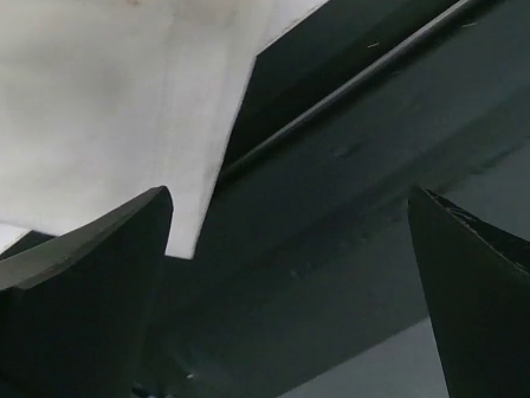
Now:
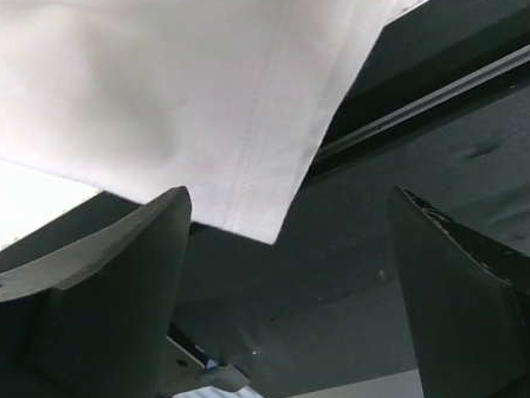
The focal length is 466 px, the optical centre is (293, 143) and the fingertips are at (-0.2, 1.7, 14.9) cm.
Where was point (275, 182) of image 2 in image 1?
[184, 199]
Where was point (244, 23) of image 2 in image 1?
[138, 62]
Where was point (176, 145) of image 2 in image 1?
[90, 176]
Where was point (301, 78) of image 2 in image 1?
[194, 105]
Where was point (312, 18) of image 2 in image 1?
[195, 54]
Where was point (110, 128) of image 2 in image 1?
[27, 167]
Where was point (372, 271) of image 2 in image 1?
[284, 274]
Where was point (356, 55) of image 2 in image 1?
[237, 81]
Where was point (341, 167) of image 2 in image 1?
[242, 180]
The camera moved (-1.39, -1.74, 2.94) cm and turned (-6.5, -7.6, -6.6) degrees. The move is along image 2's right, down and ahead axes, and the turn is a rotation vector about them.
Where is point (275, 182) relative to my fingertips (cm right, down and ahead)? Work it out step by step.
Same point in image 1: (184, 199)
Lens distortion: small
Corrected for the turn = (184, 199) rotated by (6.5, 7.6, 6.6) degrees = (245, 136)
Parallax in y = 136 − 182 = -46 px
Pixels from centre = 136 − 143 = -7 px
Depth = (focal length × move down − pixels from centre × move ahead) ÷ parallax = (466 × (-1.74) − (-7) × 2.94) ÷ (-46) = (-810.84 − (-20.58)) ÷ (-46) = -790.26 ÷ (-46) = 17.2 cm
Right of the camera = (x − centre x) × depth ÷ focal length = (275 − 293) × 17.2 ÷ 466 = -0.7 cm
Down from the camera = (y − centre y) × depth ÷ focal length = (182 − 143) × 17.2 ÷ 466 = 1.4 cm
From the fingertips = (right, down, depth) − fingertips = (-0.7, 1.4, 17.2) − (-0.2, 1.7, 14.9) = (-0.5, -0.3, 2.3) cm
Between the fingers? no
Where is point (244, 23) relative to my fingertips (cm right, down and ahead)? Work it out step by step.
Same point in image 1: (138, 62)
Lens distortion: small
Corrected for the turn = (138, 62) rotated by (6.5, 7.6, 6.6) degrees = (214, -4)
Parallax in x = 214 − 244 = -30 px
Pixels from centre = 214 − 293 = -79 px
Depth = (focal length × move right − pixels from centre × move ahead) ÷ parallax = (466 × (-1.39) − (-79) × 2.94) ÷ (-30) = (-647.74 − (-232.26)) ÷ (-30) = -415.48 ÷ (-30) = 13.8 cm
Right of the camera = (x − centre x) × depth ÷ focal length = (244 − 293) × 13.8 ÷ 466 = -1.5 cm
Down from the camera = (y − centre y) × depth ÷ focal length = (23 − 143) × 13.8 ÷ 466 = -3.6 cm
From the fingertips = (right, down, depth) − fingertips = (-1.5, -3.6, 13.8) − (-0.2, 1.7, 14.9) = (-1.3, -5.3, -1.1) cm
Between the fingers? no
